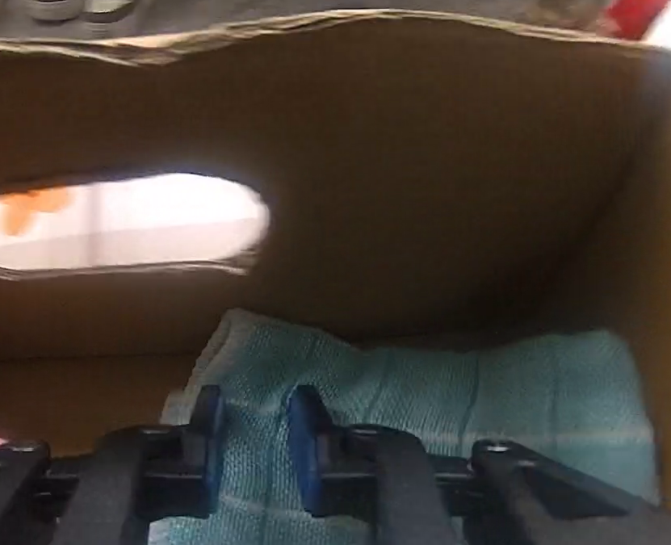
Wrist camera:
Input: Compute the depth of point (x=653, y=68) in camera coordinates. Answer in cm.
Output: 13.0 cm
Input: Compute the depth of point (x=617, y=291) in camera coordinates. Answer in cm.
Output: 16.7 cm
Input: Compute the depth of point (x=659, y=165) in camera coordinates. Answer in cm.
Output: 14.5 cm
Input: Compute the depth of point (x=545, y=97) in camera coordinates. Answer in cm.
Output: 13.3 cm
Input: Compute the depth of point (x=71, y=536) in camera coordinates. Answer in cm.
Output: 6.7 cm
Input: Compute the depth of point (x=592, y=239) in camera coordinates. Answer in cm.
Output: 17.7 cm
